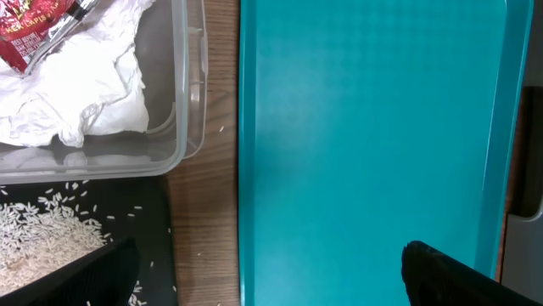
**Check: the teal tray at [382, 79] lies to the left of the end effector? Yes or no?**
no

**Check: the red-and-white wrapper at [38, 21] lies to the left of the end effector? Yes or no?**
yes

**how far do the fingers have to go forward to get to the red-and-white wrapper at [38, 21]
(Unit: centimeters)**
16cm ahead.

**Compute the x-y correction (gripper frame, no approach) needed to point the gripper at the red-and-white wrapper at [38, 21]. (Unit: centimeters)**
Move 18cm left and 7cm up.

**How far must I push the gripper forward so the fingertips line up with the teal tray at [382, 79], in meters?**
Around 0.22m to go.

